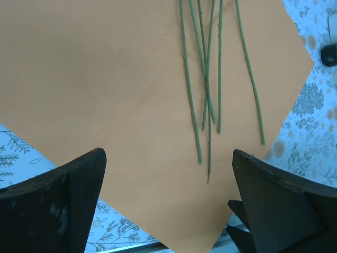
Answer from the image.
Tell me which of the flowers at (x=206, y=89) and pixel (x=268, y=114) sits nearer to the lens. The flowers at (x=206, y=89) is the nearer one.
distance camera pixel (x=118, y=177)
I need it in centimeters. About 29.3 cm from the camera.
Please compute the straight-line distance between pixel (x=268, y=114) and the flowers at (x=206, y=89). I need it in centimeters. They're about 17.7 cm apart.
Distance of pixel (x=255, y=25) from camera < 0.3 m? Nope.
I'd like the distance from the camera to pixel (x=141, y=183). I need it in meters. Roughly 0.308 m from the viewpoint.
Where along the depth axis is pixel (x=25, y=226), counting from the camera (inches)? Its depth is about 2.7 in.
